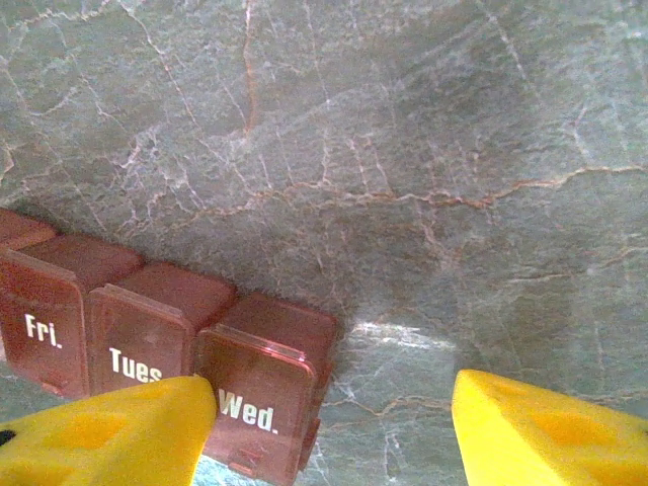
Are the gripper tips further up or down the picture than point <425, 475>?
Up.

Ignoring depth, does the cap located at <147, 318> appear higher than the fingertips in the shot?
Yes.

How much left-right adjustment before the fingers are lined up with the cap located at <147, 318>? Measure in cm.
Left by 4.1 cm.

